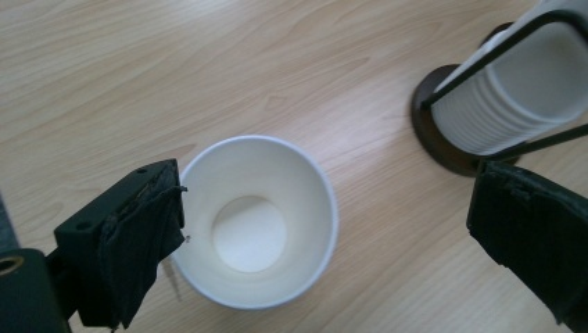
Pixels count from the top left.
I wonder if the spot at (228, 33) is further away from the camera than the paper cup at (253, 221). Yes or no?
Yes
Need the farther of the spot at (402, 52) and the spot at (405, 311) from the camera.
spot at (402, 52)
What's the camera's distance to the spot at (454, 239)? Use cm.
24.0
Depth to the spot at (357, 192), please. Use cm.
23.9
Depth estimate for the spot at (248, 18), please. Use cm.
27.6
